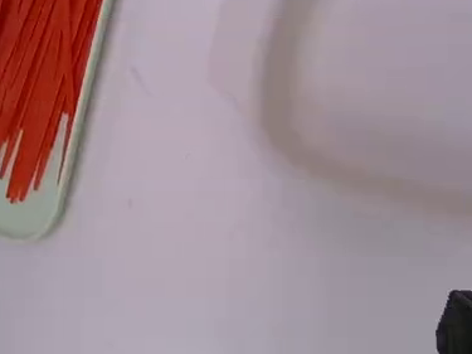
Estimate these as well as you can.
gripper lateral delta to the white dish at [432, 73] = Right: 4.9 inches.
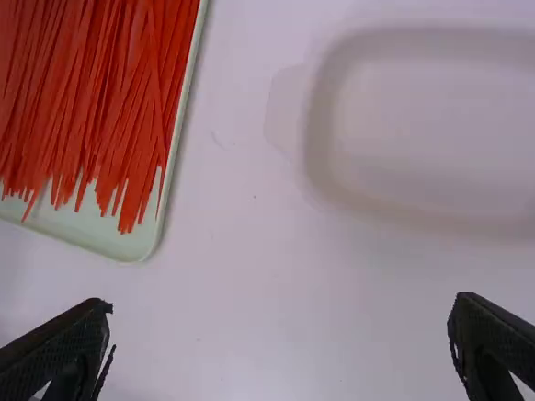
gripper lateral delta to the white dish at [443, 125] = Right: 4.7 inches.
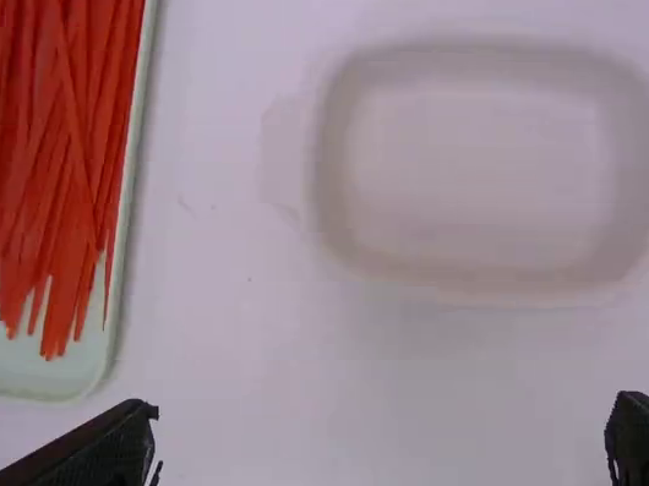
gripper lateral delta to the shallow white rectangular plastic dish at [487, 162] = Right: 2.5 inches.
